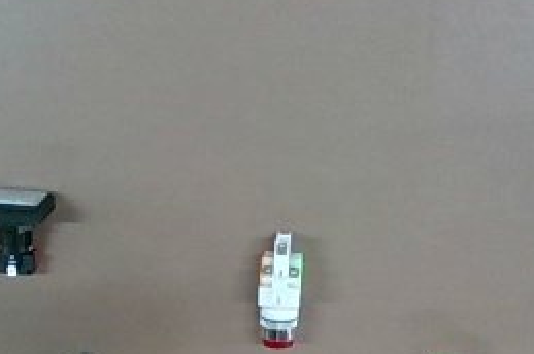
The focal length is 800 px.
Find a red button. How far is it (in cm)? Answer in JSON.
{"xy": [281, 293], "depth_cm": 57.6}
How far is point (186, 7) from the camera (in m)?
0.589
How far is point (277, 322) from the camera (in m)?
0.581
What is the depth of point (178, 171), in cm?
60.1
